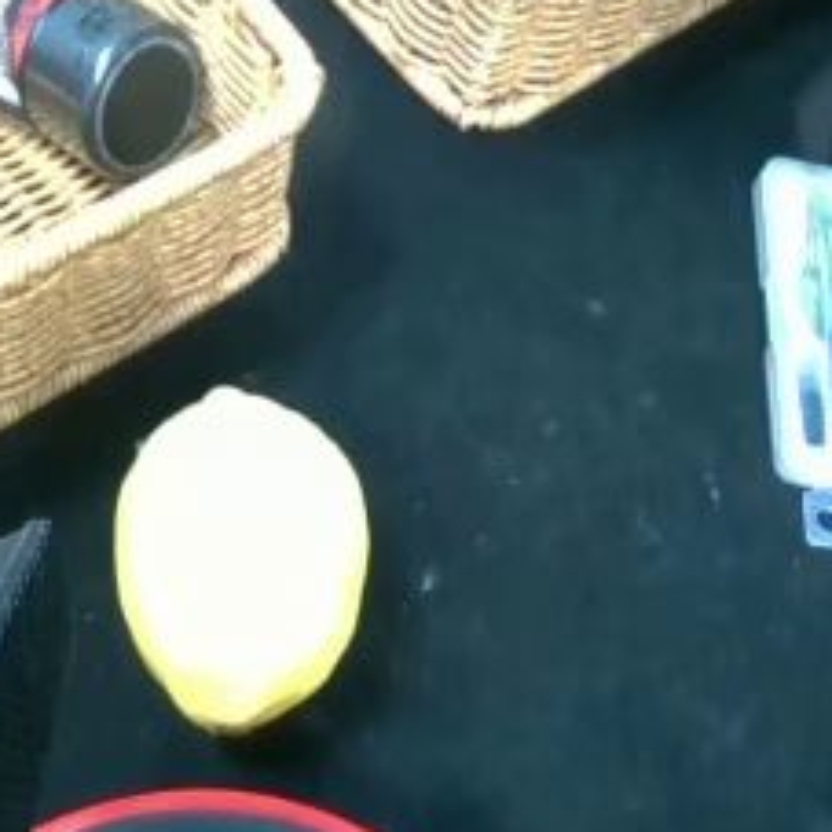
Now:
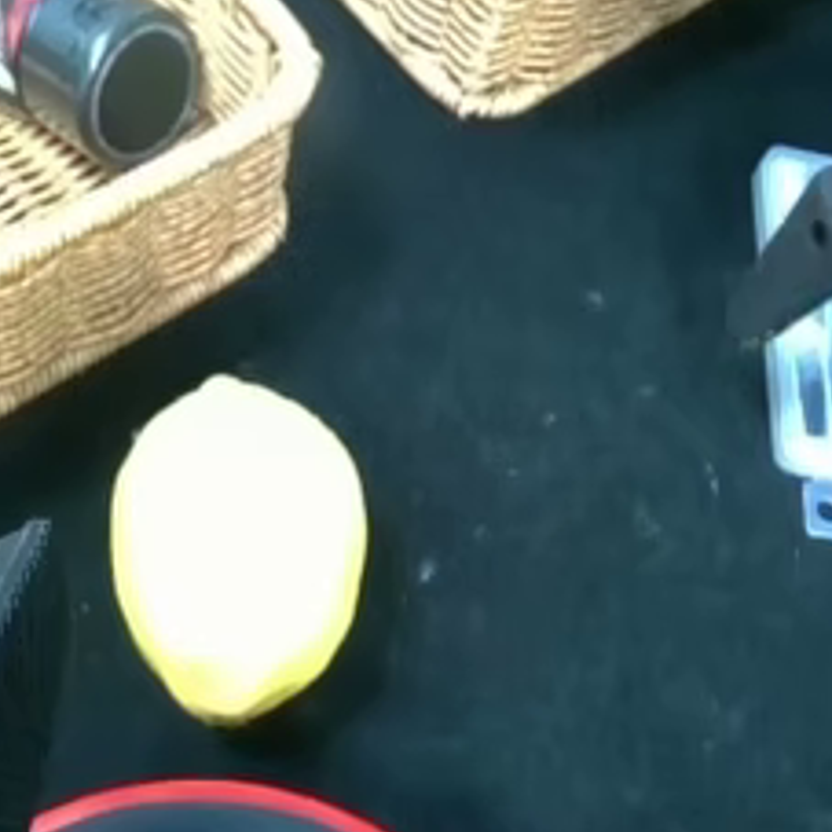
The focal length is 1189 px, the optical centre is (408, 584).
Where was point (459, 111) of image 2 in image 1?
[461, 123]
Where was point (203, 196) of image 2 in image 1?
[206, 207]
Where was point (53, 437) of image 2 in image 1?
[56, 447]
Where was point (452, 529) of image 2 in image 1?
[454, 538]
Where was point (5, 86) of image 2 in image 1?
[10, 98]
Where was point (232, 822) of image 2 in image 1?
[235, 831]
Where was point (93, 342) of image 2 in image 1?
[96, 353]
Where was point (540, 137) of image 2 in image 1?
[542, 148]
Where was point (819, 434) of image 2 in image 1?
[818, 444]
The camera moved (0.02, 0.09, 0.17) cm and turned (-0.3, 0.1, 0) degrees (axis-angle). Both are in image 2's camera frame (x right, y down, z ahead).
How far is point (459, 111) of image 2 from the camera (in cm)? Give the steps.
In image 1: (461, 123)
Lens distortion: small
Corrected for the turn = (461, 123) rotated by (0.3, -0.1, 0) degrees = (459, 116)
Parallax in y = 116 - 111 = 5 px, too small to triangulate
Estimated depth ≈ 41.2 cm
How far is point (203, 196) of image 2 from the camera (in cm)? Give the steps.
In image 1: (206, 207)
Lens distortion: small
Corrected for the turn = (206, 207) rotated by (0.3, -0.1, 0) degrees = (204, 200)
Parallax in y = 200 - 196 = 4 px, too small to triangulate
Estimated depth ≈ 31.9 cm
